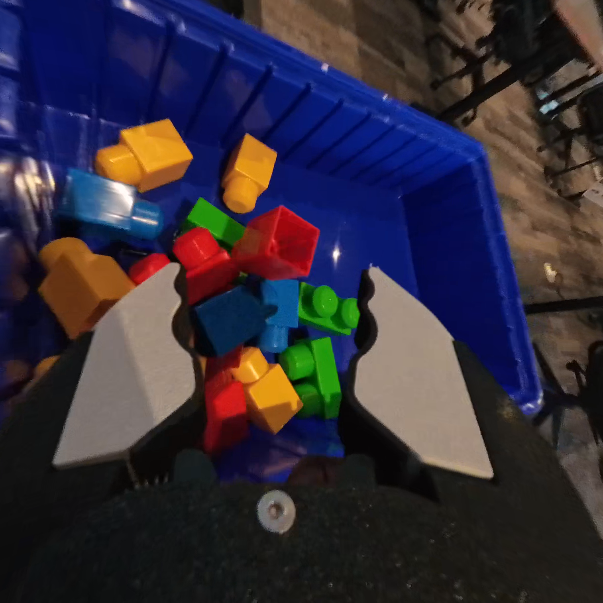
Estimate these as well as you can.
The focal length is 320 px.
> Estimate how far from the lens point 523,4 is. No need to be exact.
About 158cm
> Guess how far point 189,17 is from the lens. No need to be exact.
About 17cm
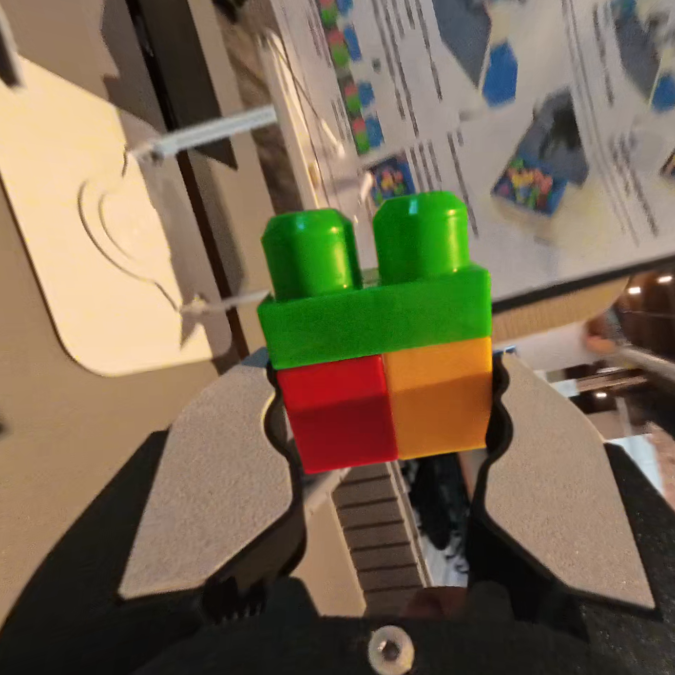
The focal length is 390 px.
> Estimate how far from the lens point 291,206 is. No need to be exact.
About 255cm
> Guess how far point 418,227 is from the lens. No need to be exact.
About 10cm
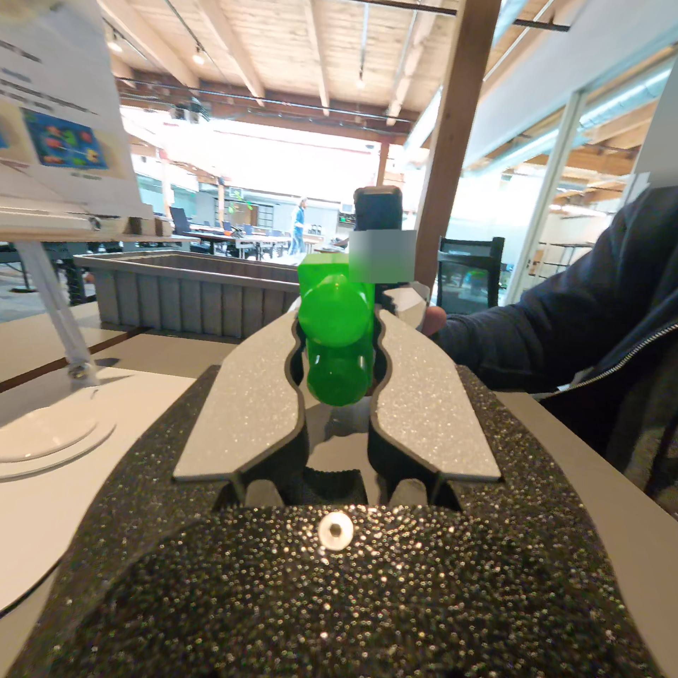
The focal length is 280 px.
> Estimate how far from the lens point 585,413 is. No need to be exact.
About 35cm
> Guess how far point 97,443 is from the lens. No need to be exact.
About 21cm
